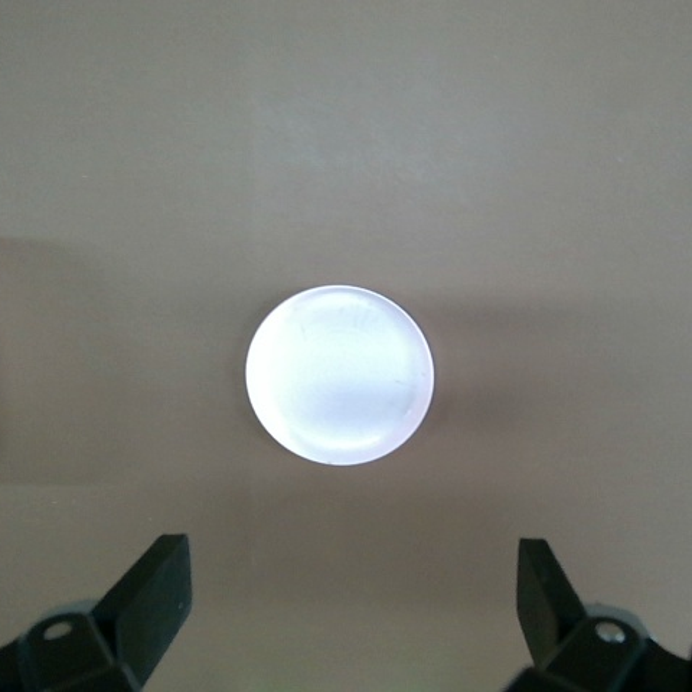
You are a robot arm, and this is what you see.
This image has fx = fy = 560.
Under 300 mm from my fingertips to the pale pink plate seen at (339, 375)?
No.
